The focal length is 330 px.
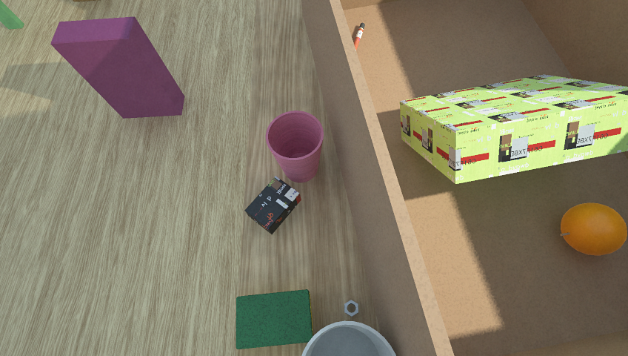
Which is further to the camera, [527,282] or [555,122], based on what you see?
[527,282]

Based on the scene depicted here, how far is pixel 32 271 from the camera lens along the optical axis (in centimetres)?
139.2

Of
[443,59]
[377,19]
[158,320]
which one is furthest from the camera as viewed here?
[158,320]

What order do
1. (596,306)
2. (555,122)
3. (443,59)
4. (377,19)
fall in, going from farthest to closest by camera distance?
(377,19) > (443,59) > (596,306) > (555,122)

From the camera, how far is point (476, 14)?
593mm

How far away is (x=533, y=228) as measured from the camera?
42.9 centimetres

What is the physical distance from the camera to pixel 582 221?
1.245 ft

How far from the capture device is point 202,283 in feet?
4.378

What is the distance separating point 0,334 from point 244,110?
1.336 m

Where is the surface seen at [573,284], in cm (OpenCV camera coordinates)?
(31.0, 12.7, 39.8)

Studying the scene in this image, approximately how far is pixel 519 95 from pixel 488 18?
269 millimetres

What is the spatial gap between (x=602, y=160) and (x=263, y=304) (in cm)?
49.6

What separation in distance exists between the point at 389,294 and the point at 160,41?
208.8 centimetres

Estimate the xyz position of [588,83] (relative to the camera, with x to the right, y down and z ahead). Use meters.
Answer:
(0.328, -0.113, 0.399)

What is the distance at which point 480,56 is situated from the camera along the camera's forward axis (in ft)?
1.812

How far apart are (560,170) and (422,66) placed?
253 millimetres

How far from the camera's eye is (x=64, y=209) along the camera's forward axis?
1.504m

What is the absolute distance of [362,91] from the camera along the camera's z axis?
0.870 ft

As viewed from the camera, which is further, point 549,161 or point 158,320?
point 158,320

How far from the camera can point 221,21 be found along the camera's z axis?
1.963m

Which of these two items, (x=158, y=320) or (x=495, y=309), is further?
(x=158, y=320)

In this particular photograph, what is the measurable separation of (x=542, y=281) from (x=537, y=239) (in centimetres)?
5.1

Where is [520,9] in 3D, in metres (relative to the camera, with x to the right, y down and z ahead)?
(0.368, -0.300, 0.593)
